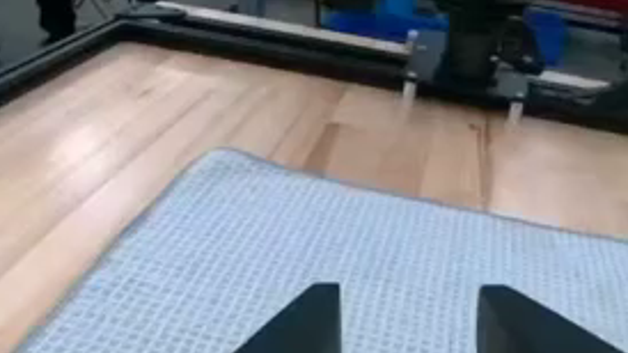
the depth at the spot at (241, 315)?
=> 38.9 centimeters.
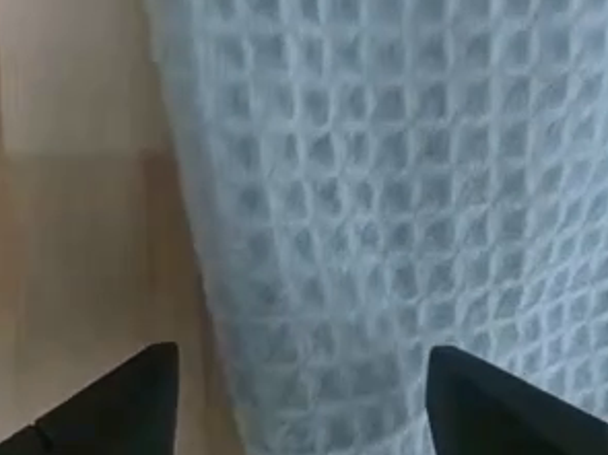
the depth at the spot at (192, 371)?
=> 12.9 centimeters.
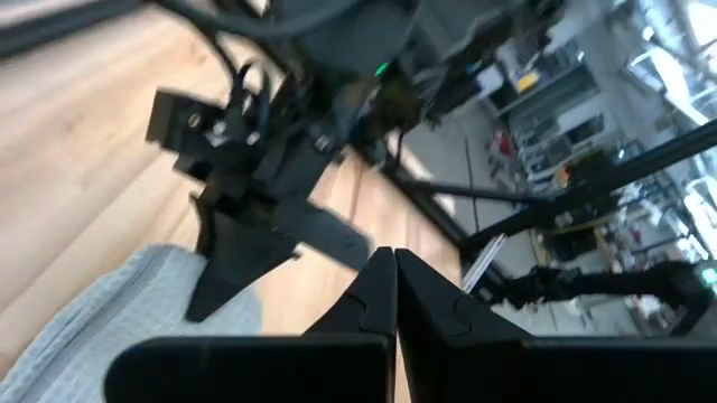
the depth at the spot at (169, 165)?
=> 36.7 centimeters.
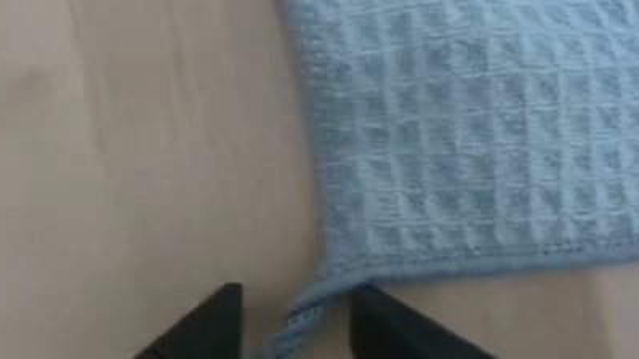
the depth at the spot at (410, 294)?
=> 9.8 centimeters.
